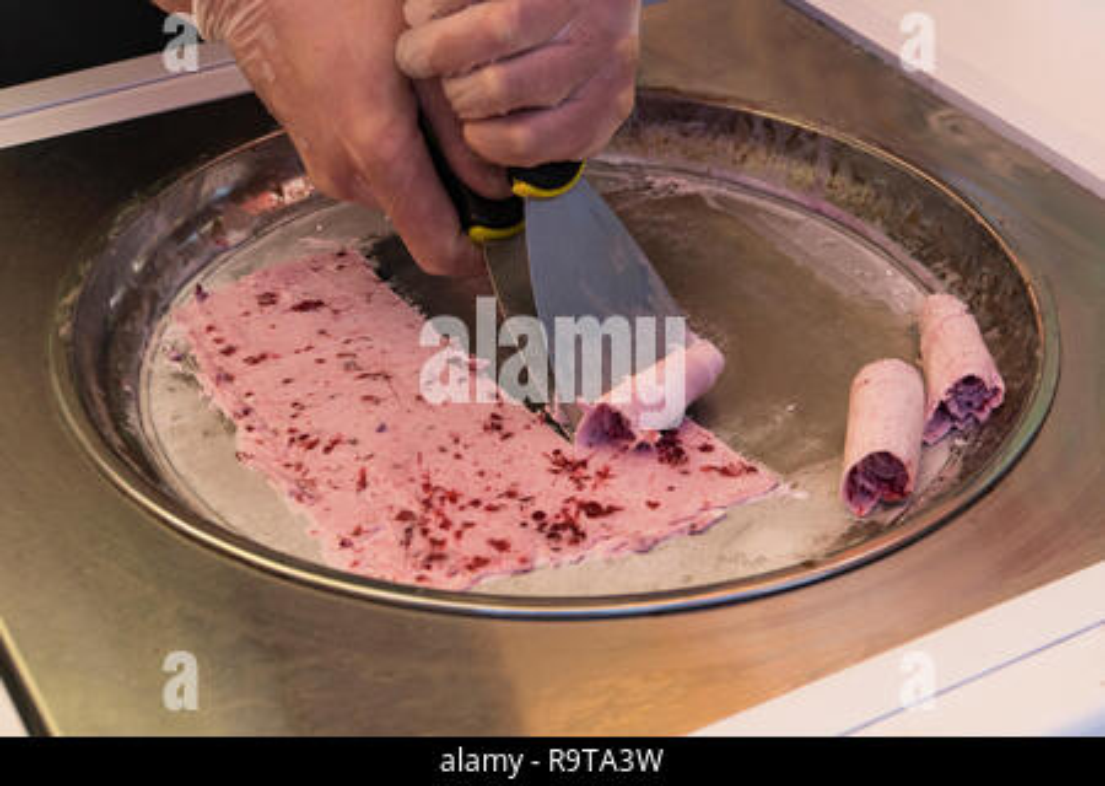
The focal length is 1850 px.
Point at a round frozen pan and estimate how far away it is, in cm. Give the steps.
Location: (718, 249)
Endpoints: (55, 367), (1049, 330)
Apparent span = √((1049 - 55)² + (367 - 330)²) = 995 px
Physical span ≈ 45.4 cm
Depth = focal length · physical span / apparent span = 1850 · 45.4 / 995 = 84.4 cm
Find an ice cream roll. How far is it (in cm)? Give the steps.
Location: (882, 435)
Endpoints: (868, 514), (897, 362)
Apparent span = √((897 - 868)² + (514 - 362)²) = 155 px
Physical span ≈ 6.2 cm
Depth = focal length · physical span / apparent span = 1850 · 6.2 / 155 = 74.0 cm
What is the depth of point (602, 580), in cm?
71.2
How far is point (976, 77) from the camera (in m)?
0.921
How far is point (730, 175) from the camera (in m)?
0.936
